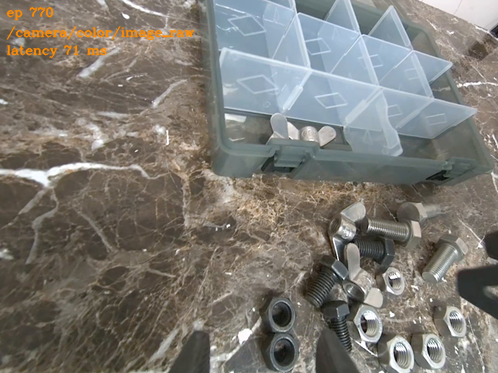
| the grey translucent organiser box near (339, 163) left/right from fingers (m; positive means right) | 0.062 |
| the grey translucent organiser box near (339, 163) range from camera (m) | 0.216 |
